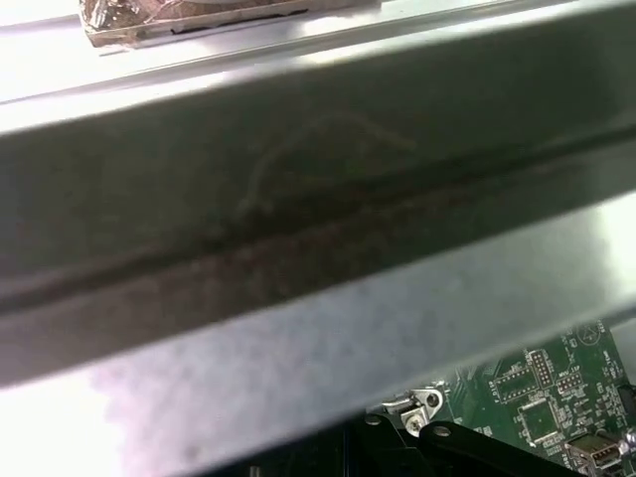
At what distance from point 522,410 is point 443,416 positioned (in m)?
0.038

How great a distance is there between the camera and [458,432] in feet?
0.412

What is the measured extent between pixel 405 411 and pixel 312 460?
7.0 cm

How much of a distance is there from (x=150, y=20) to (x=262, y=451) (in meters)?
0.203

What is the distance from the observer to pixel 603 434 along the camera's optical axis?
0.178 metres

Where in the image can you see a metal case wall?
[298,228]

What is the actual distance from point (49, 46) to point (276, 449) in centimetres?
21.4

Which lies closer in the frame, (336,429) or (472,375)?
(336,429)

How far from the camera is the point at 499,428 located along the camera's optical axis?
0.572ft

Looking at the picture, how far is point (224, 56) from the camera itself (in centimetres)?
20.3

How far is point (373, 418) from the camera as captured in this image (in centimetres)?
13.5

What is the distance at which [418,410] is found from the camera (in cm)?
16.6

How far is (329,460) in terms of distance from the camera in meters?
0.109

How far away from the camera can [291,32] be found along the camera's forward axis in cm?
21.0

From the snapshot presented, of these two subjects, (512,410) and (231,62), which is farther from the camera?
(231,62)

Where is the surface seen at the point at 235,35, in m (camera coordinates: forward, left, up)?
(0.206, 0.044, 0.110)

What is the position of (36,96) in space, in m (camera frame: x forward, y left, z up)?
(0.187, 0.136, 0.071)
